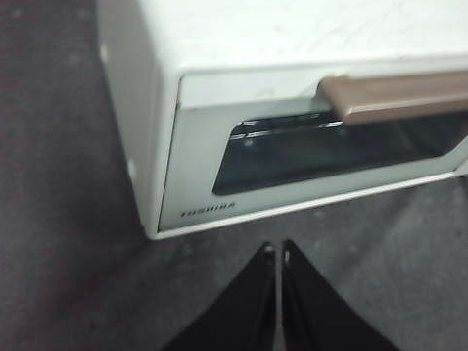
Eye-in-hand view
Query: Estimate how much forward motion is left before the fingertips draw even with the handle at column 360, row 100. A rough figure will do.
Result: Approximately 10 centimeters.
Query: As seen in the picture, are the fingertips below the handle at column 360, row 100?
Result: Yes.
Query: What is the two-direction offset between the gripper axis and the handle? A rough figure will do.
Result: 4 centimeters to the right and 2 centimeters up should do it.
